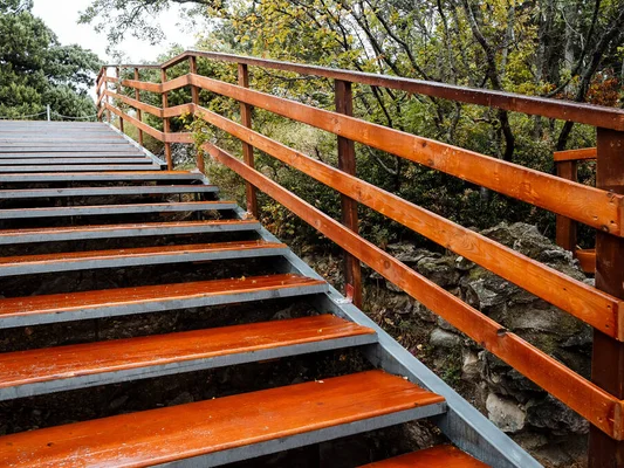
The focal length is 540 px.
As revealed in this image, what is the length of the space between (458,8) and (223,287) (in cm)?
424

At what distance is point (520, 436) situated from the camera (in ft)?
9.57

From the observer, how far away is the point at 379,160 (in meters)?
5.05

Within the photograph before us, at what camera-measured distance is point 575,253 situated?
3.98 meters

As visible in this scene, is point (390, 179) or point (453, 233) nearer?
point (453, 233)

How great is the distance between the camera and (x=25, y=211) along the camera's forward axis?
3.70 m

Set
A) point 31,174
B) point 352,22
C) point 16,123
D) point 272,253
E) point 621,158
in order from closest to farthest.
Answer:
point 621,158 → point 272,253 → point 31,174 → point 352,22 → point 16,123

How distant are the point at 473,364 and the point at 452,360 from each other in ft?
0.76

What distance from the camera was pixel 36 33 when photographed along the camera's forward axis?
21.0 metres

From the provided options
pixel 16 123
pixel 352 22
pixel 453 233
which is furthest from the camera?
pixel 16 123

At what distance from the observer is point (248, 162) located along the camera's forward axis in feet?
13.3

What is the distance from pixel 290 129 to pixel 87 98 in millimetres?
17854

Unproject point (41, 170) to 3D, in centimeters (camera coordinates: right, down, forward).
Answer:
(-256, -60, 516)

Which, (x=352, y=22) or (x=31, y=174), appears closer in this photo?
(x=31, y=174)

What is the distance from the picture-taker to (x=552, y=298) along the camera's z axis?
67.7 inches

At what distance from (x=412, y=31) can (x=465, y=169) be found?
13.4ft

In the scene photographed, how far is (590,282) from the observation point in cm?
330

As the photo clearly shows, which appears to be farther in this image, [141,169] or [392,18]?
[141,169]

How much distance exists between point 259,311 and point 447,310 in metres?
1.25

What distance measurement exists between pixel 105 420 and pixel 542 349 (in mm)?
2284

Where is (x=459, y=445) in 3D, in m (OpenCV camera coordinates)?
(0.56, 0.81, 2.06)

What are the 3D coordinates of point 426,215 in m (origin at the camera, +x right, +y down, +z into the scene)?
(0.48, -0.08, 2.27)

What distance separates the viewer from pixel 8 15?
19247 mm
